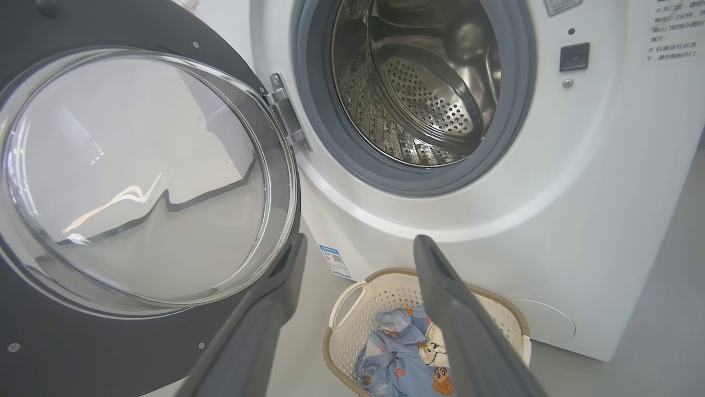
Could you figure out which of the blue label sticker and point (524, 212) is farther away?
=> The blue label sticker
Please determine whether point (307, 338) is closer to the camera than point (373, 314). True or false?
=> False
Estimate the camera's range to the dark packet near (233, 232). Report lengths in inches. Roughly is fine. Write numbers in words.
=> Not in view
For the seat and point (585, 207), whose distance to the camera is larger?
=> Not in view
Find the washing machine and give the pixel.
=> (606, 193)
